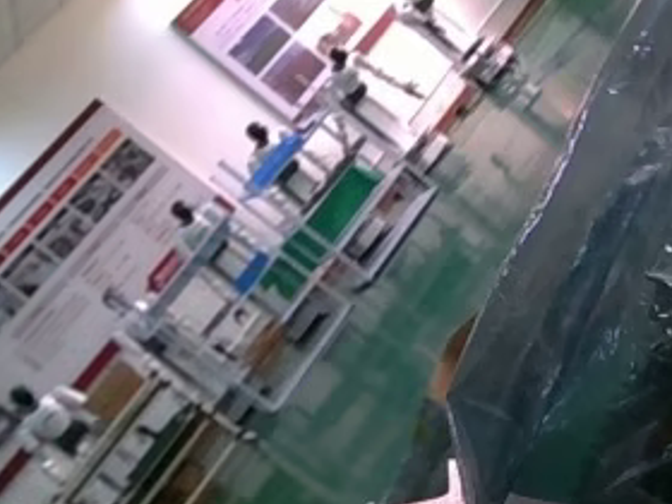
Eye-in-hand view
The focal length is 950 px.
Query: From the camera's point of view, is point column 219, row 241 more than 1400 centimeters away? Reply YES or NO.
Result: NO
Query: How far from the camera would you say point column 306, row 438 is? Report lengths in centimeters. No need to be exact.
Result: I'd say 609 centimeters.
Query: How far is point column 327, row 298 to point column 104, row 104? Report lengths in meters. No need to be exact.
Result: It comes to 2.95 meters.
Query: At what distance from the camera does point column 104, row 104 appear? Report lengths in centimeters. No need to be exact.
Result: Roughly 883 centimeters from the viewpoint.
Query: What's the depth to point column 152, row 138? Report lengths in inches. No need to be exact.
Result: Around 350 inches.
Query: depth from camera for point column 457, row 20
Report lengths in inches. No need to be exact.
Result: Roughly 357 inches.
